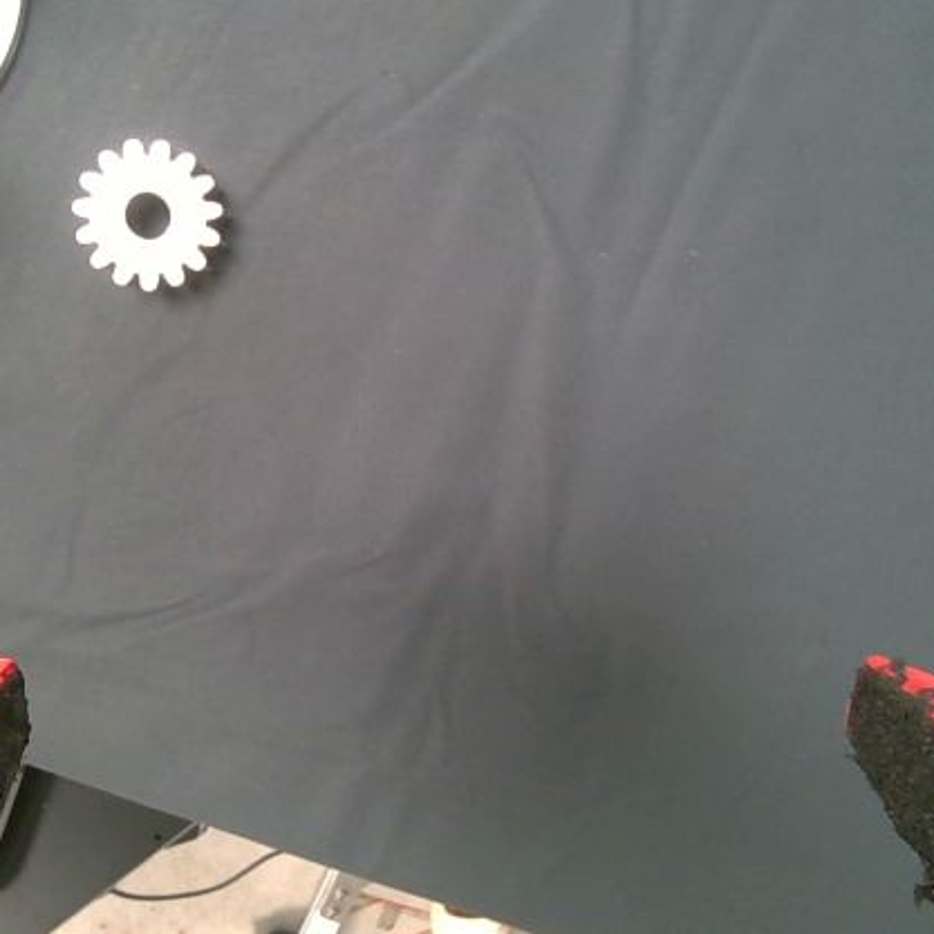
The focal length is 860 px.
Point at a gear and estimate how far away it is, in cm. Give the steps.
Location: (146, 211)
Opposite edges: (77, 215), (222, 215)
Apparent size = 222 - 77 = 145 px
Actual size ≈ 5.2 cm
Depth = focal length * actual size / apparent size = 860 * 5.2 / 145 = 30.8 cm
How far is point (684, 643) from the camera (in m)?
0.381
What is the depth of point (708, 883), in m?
0.404
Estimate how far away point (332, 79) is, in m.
0.325
